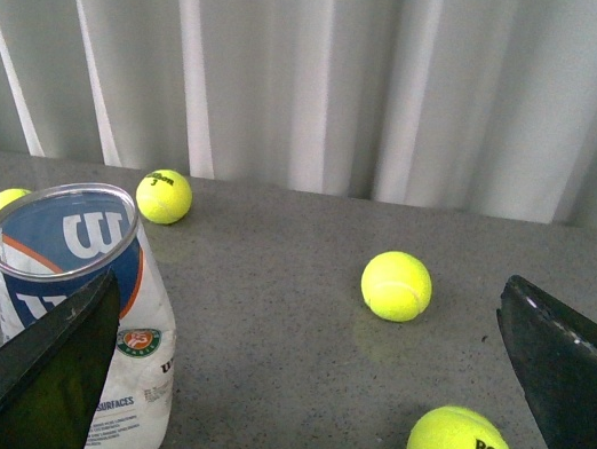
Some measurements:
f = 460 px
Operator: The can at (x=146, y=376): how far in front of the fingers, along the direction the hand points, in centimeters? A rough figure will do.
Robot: 9 cm
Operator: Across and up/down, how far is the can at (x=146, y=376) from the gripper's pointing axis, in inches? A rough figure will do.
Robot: 3 in to the left, then 6 in down
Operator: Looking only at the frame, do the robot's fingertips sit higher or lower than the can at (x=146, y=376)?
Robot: higher
